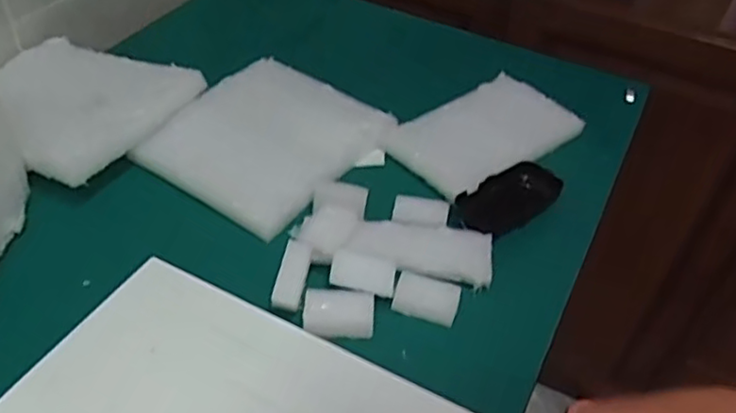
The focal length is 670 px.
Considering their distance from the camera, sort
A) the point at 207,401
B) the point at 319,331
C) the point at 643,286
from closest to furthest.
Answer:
1. the point at 207,401
2. the point at 319,331
3. the point at 643,286

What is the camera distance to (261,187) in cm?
68.5

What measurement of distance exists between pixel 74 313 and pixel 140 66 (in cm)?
31.0

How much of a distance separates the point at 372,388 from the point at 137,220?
0.849 feet

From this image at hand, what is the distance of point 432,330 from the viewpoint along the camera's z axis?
0.532 m

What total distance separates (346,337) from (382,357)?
3.3cm

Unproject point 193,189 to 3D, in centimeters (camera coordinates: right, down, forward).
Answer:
(-17.2, -1.7, 66.1)

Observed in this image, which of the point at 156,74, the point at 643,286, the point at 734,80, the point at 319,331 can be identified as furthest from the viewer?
the point at 643,286

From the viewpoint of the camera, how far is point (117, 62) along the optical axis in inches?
29.37

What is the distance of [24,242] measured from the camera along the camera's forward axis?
0.568m

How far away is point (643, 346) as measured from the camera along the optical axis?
1.159 m

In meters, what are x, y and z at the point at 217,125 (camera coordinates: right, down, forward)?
(-0.159, -0.085, 0.707)

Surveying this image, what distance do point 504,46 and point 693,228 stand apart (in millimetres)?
396

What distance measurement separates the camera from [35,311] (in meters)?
0.532

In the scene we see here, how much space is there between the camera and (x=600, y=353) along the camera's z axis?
120.2 cm

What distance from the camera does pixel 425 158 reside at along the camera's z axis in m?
0.675

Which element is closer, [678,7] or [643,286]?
[678,7]

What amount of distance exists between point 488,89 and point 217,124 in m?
0.298

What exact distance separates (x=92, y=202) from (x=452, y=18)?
0.567 metres

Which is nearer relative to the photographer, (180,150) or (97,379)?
(97,379)

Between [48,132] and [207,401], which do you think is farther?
[48,132]

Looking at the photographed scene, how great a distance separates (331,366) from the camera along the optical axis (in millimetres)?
494

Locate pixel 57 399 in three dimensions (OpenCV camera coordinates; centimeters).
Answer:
(-22.0, 13.6, 47.3)
